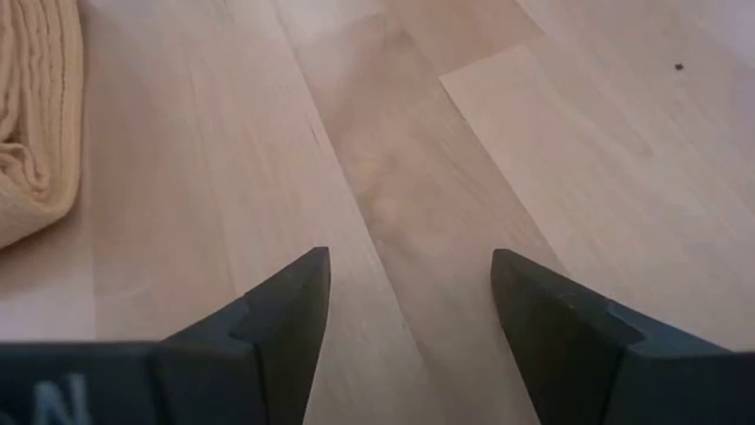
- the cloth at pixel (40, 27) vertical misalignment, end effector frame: 7.5 centimeters up
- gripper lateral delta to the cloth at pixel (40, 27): 16.5 centimeters to the left
